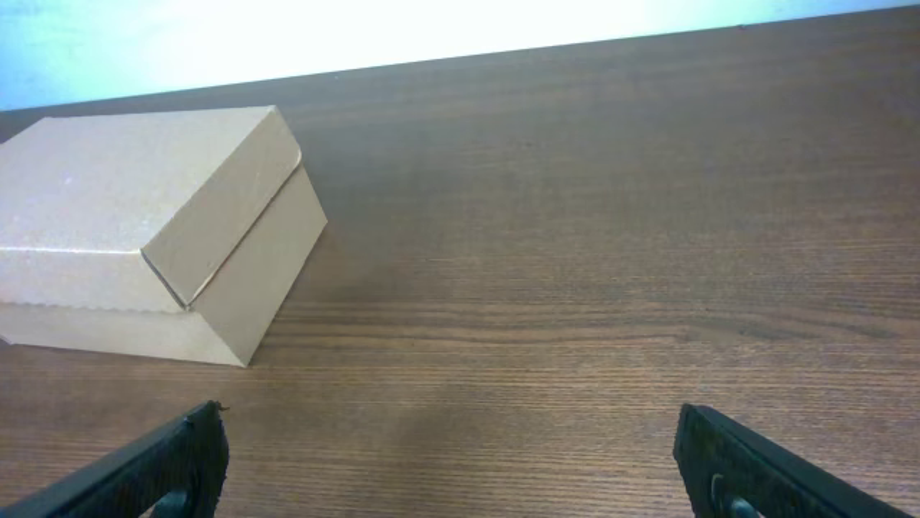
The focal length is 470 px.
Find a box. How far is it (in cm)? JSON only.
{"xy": [164, 220], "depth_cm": 22.1}
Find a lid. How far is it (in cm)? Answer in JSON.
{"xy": [138, 192], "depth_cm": 24.4}
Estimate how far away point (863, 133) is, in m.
0.353
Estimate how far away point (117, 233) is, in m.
0.220
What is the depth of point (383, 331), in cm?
28.4
